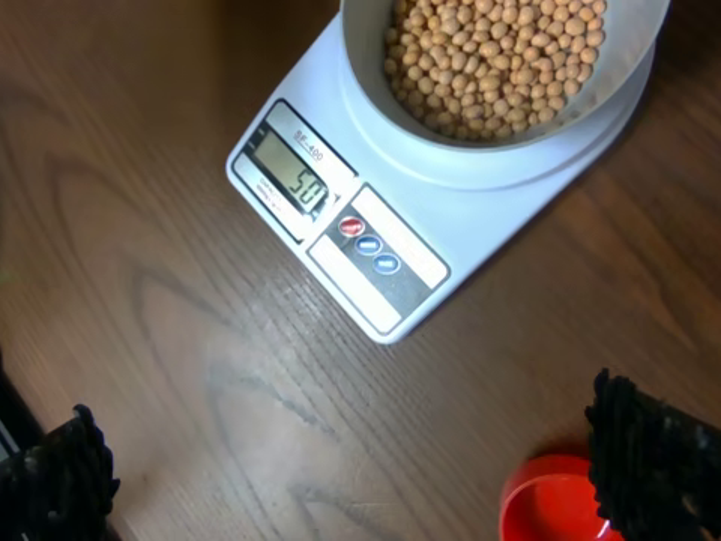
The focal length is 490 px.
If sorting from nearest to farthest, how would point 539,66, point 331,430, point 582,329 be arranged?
1. point 539,66
2. point 582,329
3. point 331,430

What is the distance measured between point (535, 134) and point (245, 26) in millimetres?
202

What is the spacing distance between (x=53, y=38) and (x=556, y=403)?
0.428 m

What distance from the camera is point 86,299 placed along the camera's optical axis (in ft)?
1.165

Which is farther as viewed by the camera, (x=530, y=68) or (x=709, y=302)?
(x=709, y=302)

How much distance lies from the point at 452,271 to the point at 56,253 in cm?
30.3

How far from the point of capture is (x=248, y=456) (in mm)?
321

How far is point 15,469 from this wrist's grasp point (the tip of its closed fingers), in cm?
5.3

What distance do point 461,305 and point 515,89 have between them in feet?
0.381

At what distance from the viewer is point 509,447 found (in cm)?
27.3

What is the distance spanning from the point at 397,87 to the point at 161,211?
0.632 ft

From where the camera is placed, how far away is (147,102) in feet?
1.085

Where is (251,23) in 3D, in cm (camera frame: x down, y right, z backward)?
(-15.8, -7.0, -30.5)

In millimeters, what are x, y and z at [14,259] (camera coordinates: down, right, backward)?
(-9, -280, -375)

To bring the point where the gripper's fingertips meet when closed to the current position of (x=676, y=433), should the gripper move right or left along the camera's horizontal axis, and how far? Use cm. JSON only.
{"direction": "right", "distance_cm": 5.2}

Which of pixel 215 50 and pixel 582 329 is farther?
pixel 215 50

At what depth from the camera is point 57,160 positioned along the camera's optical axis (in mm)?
357

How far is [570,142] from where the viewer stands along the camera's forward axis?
22.2 centimetres

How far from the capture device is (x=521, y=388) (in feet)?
0.885

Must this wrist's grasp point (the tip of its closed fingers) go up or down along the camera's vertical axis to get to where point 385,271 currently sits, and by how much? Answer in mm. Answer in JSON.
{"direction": "up", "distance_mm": 34}

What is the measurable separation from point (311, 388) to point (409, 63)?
195 millimetres

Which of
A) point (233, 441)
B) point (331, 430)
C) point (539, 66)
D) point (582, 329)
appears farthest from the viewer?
point (233, 441)

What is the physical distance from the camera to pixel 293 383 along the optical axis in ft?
1.012

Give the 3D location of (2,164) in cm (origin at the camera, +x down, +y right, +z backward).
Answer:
(-8.6, -29.0, -37.4)

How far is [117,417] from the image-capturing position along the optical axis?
35.2cm

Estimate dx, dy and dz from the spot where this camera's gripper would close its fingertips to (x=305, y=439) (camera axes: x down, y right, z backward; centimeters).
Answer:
(7.3, -2.9, -21.4)

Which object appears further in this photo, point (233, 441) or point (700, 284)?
point (233, 441)
